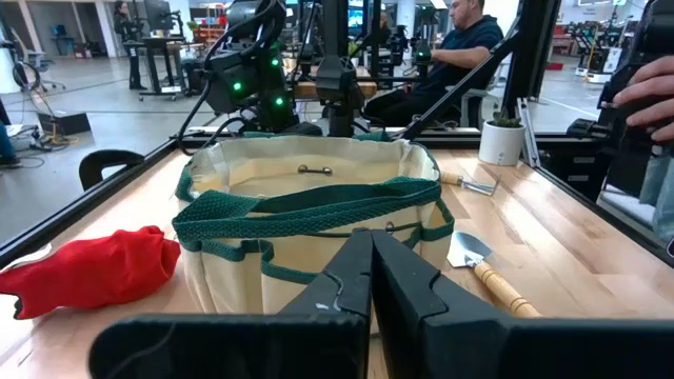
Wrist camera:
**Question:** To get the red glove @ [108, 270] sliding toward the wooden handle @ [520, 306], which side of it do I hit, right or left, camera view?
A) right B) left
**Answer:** B

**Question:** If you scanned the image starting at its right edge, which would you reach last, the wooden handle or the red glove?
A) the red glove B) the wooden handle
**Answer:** A

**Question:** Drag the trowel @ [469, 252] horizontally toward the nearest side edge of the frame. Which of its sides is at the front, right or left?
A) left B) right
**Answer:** B

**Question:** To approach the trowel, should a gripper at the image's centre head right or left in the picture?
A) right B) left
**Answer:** A

